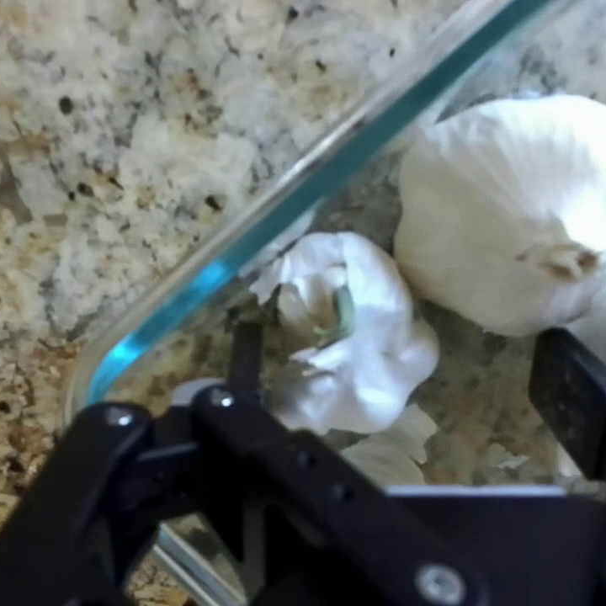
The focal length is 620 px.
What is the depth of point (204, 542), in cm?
21.0
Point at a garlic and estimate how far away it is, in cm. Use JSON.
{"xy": [532, 224], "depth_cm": 13.2}
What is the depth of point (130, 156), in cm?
17.6
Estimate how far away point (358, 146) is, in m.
0.172
